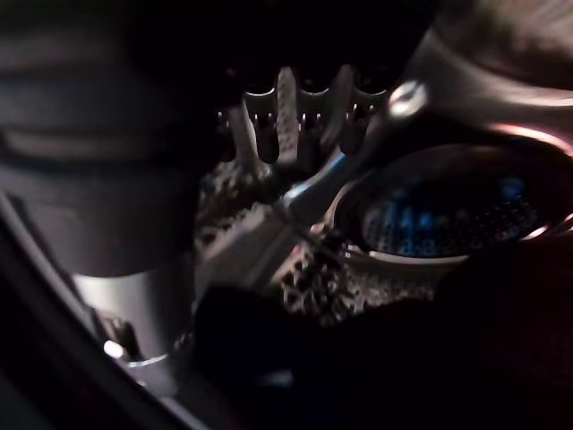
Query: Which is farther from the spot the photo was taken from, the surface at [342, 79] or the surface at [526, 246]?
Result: The surface at [526, 246].
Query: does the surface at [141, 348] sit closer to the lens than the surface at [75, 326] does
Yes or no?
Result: Yes.
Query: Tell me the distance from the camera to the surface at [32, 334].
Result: About 10.2 centimetres.
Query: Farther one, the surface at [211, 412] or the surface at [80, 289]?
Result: The surface at [211, 412].
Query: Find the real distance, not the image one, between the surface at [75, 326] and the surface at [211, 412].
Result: About 6.0 centimetres.
